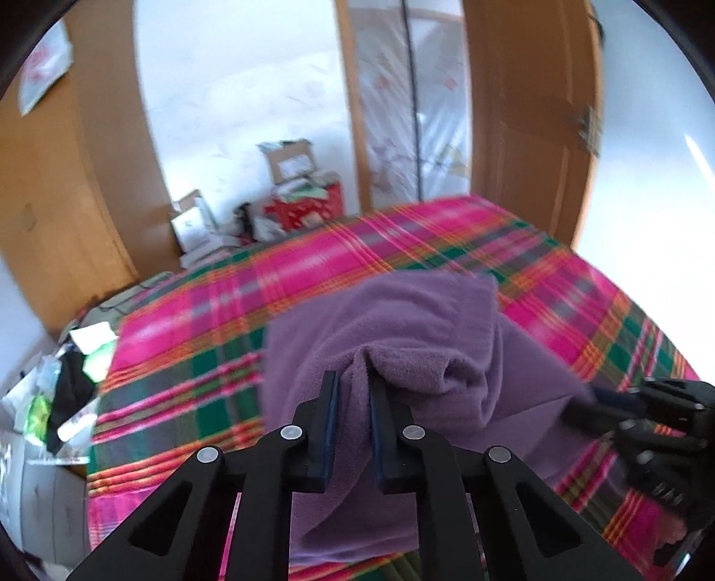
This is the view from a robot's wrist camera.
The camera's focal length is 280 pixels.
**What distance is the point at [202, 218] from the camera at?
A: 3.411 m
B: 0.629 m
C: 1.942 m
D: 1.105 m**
D

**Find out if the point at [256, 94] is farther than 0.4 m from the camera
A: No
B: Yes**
B

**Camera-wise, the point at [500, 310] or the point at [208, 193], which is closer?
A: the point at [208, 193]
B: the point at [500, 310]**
B

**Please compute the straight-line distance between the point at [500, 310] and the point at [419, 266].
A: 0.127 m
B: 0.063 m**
A

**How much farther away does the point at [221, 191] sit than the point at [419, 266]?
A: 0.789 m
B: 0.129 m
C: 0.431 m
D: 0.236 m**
A

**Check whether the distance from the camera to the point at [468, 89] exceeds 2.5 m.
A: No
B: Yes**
A

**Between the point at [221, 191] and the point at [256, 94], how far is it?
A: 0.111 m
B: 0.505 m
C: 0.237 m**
B

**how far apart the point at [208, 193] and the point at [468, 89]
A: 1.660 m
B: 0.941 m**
A

